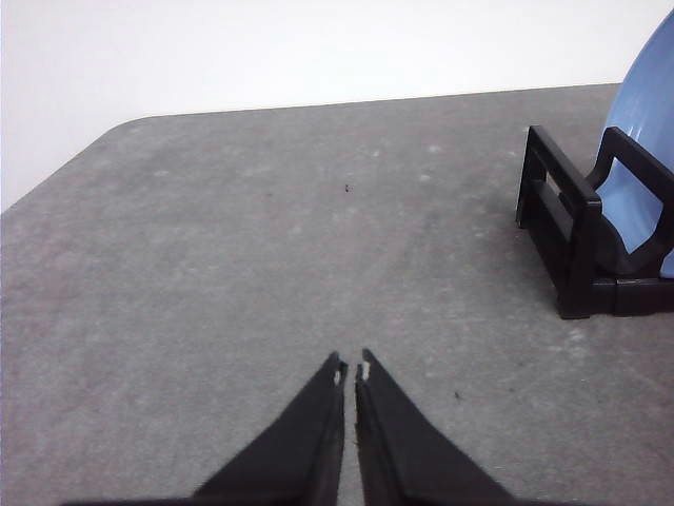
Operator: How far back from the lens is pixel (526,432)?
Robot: 231 millimetres
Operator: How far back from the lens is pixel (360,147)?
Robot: 555 millimetres
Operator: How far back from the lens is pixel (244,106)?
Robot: 706 millimetres
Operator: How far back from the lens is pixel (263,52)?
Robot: 665 millimetres
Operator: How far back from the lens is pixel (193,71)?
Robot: 683 millimetres
